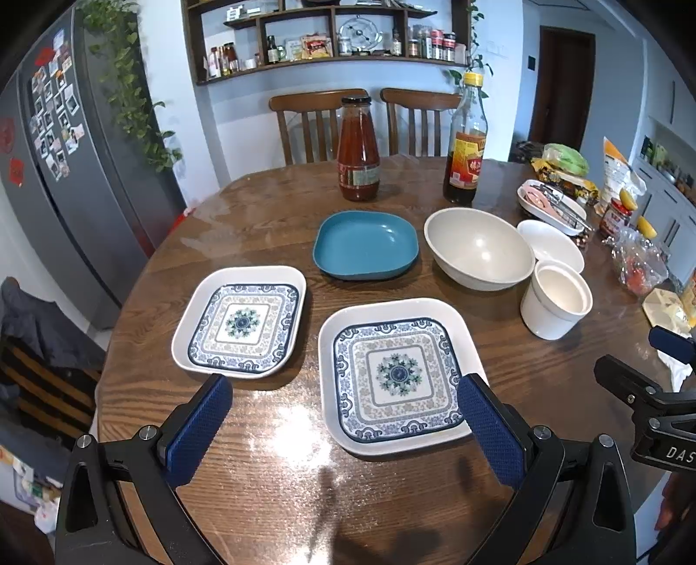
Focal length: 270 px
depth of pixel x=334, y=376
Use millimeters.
Approx. 242 millimeters.
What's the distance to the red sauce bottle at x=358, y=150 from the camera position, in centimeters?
Approx. 38 centimeters.
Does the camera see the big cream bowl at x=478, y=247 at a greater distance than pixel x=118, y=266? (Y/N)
N.
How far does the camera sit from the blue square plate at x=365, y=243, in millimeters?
Approx. 361 millimeters.
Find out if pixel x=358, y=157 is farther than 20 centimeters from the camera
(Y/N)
Y.
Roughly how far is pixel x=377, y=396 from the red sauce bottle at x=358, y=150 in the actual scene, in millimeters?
Approx. 358 millimeters.
